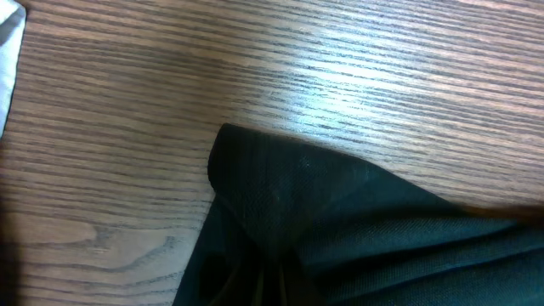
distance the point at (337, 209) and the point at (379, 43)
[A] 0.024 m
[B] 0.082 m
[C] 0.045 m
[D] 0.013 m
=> B
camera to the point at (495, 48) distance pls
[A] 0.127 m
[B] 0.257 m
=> A
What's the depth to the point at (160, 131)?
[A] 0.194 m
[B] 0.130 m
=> B
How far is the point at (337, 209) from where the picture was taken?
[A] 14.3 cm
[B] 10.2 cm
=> A
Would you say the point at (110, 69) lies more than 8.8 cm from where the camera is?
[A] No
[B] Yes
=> B
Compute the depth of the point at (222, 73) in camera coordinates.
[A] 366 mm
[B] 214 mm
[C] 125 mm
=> C
